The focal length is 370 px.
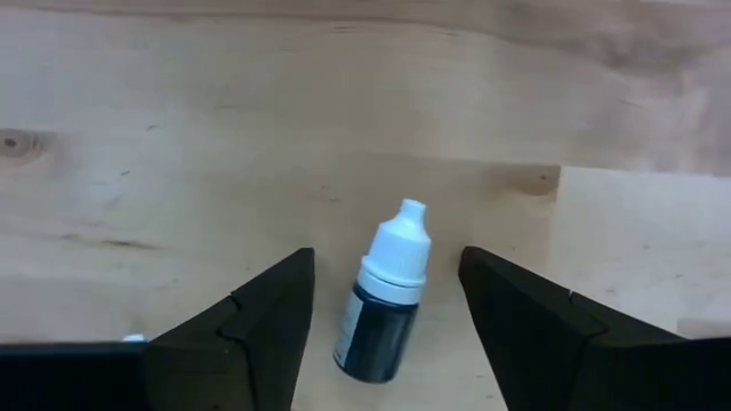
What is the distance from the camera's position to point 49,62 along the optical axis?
0.308ft

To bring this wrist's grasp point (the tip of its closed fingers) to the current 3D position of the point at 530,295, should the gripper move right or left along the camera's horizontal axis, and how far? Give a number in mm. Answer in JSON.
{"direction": "right", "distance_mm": 23}

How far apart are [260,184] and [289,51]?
0.114ft

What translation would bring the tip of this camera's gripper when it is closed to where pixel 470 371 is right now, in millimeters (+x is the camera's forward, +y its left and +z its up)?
(3, -22, -33)

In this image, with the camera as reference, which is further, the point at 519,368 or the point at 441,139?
the point at 441,139

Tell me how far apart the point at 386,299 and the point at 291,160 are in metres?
0.04

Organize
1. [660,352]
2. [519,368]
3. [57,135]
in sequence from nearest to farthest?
[660,352] < [519,368] < [57,135]

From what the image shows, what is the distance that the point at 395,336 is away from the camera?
9.6 cm

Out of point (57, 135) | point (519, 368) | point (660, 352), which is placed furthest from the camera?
point (57, 135)

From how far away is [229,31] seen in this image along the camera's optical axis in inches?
3.64

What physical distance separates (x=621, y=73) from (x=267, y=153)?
94 mm

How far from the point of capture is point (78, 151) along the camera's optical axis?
0.323 ft

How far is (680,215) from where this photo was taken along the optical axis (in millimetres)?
102

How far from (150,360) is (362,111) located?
0.07m

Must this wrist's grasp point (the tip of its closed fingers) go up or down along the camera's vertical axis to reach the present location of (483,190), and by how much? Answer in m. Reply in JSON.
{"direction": "up", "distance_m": 0.022}

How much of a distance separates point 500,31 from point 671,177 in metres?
0.06

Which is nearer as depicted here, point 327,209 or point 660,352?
point 660,352

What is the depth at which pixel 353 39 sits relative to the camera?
0.09 meters

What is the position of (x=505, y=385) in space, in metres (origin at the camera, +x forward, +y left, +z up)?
(0.084, -0.032, -0.041)

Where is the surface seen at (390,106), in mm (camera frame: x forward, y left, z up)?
(96, -7, 25)

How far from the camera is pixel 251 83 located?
0.10 m

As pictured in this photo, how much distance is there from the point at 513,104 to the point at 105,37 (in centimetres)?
10.5

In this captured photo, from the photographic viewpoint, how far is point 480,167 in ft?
0.33

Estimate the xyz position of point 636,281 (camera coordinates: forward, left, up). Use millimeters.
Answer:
(106, -79, -23)

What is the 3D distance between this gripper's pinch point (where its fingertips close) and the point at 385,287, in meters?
0.02

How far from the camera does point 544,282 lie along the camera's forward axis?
80 mm

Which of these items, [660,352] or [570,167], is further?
[570,167]
